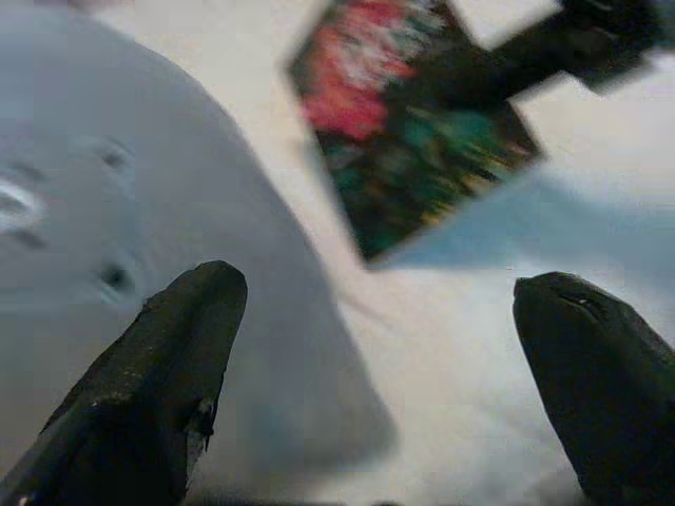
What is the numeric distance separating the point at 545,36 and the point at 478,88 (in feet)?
0.15

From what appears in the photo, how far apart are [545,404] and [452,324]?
21.9 cm

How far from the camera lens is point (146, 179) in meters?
0.19

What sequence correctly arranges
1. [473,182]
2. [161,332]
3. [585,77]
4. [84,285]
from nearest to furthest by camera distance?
[161,332]
[84,285]
[585,77]
[473,182]

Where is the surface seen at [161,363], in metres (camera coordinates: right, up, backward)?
(-0.027, -0.016, -0.064)

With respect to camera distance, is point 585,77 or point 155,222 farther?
point 585,77

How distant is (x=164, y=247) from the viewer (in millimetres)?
170

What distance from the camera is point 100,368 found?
63 millimetres

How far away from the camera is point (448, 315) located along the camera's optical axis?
0.994 ft

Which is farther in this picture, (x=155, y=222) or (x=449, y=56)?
(x=449, y=56)

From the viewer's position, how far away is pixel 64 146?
0.17m

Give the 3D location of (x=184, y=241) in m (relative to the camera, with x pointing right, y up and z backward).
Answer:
(-0.066, 0.006, -0.179)

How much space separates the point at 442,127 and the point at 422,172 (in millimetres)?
32

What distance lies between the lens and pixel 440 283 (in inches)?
12.48

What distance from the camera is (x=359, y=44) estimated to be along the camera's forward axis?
1.073 feet

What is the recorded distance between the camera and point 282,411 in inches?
7.55

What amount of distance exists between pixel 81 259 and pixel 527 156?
0.755 ft

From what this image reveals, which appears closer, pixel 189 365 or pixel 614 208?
pixel 189 365

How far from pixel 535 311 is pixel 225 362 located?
6.6 centimetres

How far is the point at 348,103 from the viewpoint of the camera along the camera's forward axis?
33.9 cm

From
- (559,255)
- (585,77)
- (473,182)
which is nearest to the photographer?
(585,77)

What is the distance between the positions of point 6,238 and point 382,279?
0.23 meters

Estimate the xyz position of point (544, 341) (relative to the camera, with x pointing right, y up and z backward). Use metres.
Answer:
(0.040, -0.017, -0.086)
